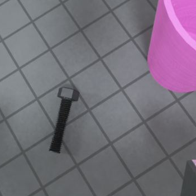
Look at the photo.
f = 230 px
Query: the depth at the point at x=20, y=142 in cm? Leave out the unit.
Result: 19.0
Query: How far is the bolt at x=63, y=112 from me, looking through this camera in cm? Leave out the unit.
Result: 18.1
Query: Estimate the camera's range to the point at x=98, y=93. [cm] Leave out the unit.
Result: 19.7
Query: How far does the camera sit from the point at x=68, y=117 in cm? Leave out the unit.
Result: 19.3
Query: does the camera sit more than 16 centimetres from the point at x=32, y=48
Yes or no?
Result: yes
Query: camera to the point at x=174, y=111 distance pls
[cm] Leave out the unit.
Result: 19.3
